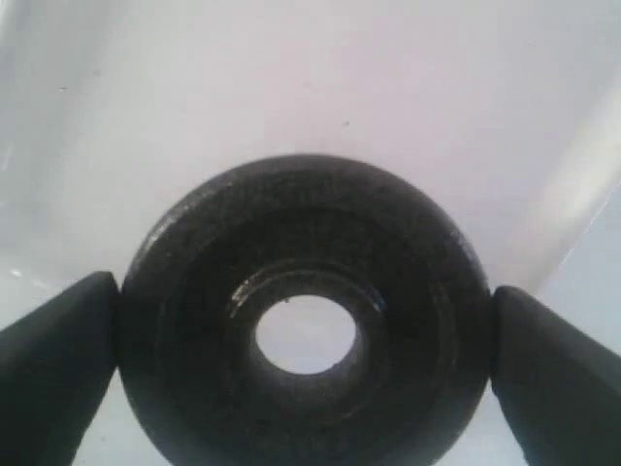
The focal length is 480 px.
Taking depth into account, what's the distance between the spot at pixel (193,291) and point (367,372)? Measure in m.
0.042
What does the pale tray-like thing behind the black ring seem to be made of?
It seems to be made of plastic.
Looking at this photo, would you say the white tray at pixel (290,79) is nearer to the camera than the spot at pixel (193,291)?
nope
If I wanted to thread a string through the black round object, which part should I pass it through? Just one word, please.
hole
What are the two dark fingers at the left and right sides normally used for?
gripping objects
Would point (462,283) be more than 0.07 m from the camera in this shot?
yep
